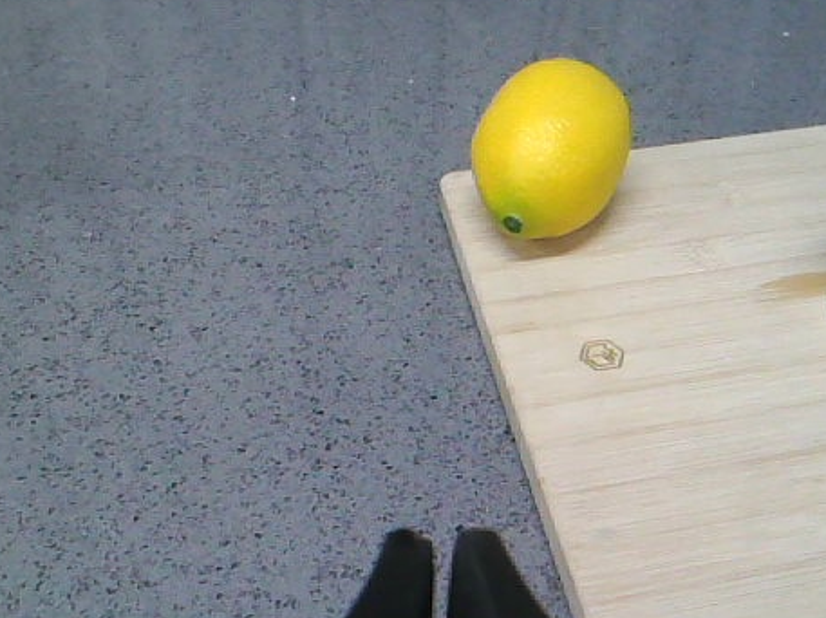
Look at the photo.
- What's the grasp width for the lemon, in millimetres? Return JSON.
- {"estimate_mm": 67}
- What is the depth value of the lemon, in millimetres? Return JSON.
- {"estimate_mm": 359}
